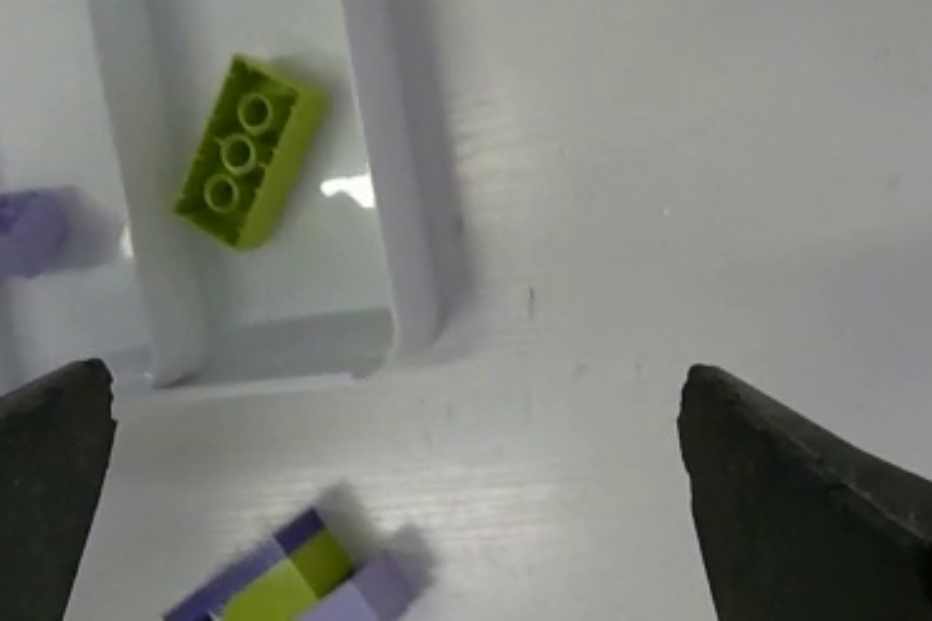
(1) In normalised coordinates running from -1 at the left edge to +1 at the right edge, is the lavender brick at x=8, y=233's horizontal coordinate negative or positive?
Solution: negative
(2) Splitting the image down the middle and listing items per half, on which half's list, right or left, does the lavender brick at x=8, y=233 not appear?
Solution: right
